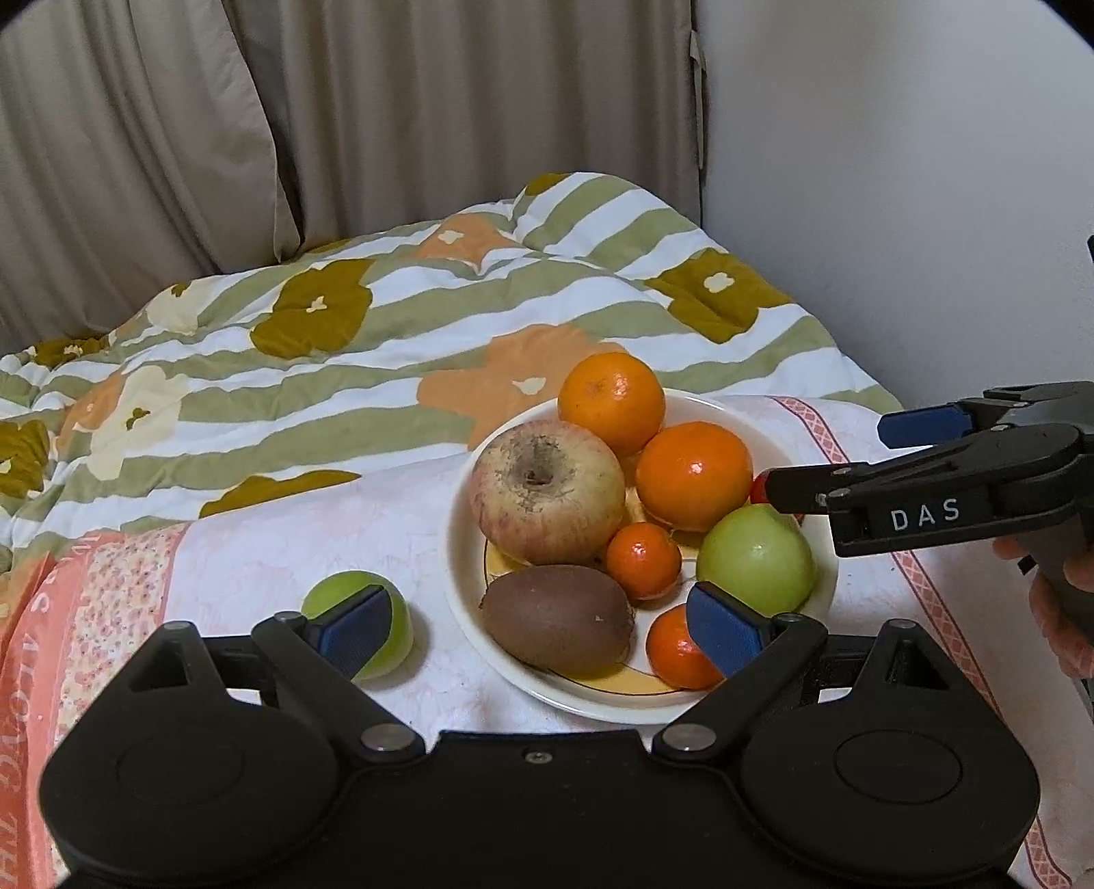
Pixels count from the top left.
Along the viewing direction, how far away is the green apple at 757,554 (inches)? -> Around 8.0 inches.
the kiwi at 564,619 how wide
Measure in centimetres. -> Around 6.4 centimetres.
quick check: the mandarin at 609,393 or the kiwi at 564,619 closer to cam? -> The kiwi.
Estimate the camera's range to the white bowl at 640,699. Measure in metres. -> Around 0.198 metres.
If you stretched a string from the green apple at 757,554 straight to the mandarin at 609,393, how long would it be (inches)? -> Around 4.4 inches.
